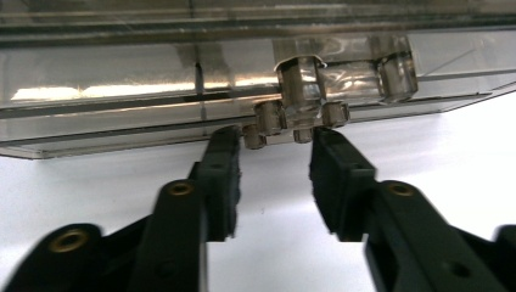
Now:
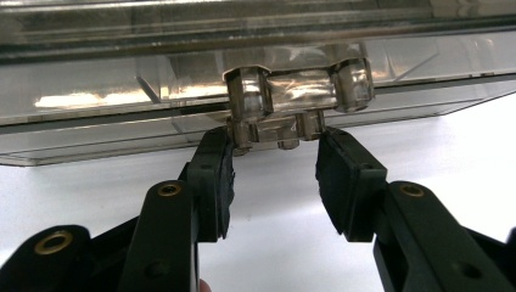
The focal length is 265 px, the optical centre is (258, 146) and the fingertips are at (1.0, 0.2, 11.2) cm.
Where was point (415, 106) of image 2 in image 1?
[424, 102]
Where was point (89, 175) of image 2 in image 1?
[100, 169]
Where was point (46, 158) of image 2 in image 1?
[56, 151]
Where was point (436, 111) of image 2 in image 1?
[439, 108]
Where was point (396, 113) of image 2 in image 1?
[401, 110]
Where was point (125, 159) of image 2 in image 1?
[138, 153]
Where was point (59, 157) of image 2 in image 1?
[69, 150]
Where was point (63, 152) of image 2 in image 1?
[75, 145]
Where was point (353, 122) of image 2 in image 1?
[363, 117]
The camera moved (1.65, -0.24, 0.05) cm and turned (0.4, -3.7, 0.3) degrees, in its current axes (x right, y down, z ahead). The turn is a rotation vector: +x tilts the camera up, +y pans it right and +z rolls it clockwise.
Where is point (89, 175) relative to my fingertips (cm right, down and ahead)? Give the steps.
Same point in image 1: (100, 169)
Lens distortion: small
With the camera's turn undone = (100, 169) rotated by (-0.4, 3.7, -0.3) degrees = (122, 171)
Disparity in x = 122 - 89 = 33 px
Pixels from centre = 122 - 258 = -136 px
Depth = (focal length × move right - pixels from centre × move ahead) / disparity = (265 × 1.65 - (-136) × 0.05) / 33 = (437.25 - (-6.8)) / 33 = 444.05 / 33 = 13.5 cm
Right of the camera = (x - centre x) × depth / focal length = (89 - 258) × 13.5 / 265 = -8.6 cm
Down from the camera = (y - centre y) × depth / focal length = (175 - 146) × 13.5 / 265 = 1.5 cm
From the fingertips = (right, down, depth) - fingertips = (-8.6, 1.5, 13.5) - (1.0, 0.2, 11.2) = (-9.6, 1.3, 2.3) cm
Would the fingertips close on that exact spot? no
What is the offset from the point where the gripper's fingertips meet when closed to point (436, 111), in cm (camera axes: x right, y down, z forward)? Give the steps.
Same point in image 1: (439, 108)
Lens distortion: small
With the camera's turn undone = (439, 108) rotated by (-0.4, 3.7, -0.3) degrees = (465, 107)
Disparity in x = 465 - 436 = 29 px
Pixels from centre = 465 - 258 = 207 px
Depth = (focal length × move right - pixels from centre × move ahead) / disparity = (265 × 1.65 - 207 × 0.05) / 29 = (437.25 - 10.35) / 29 = 426.9 / 29 = 14.7 cm
Right of the camera = (x - centre x) × depth / focal length = (436 - 258) × 14.7 / 265 = 9.9 cm
Down from the camera = (y - centre y) × depth / focal length = (111 - 146) × 14.7 / 265 = -1.9 cm
From the fingertips = (right, down, depth) - fingertips = (9.9, -1.9, 14.7) - (1.0, 0.2, 11.2) = (8.9, -2.1, 3.5) cm
Would the fingertips close on that exact spot? no
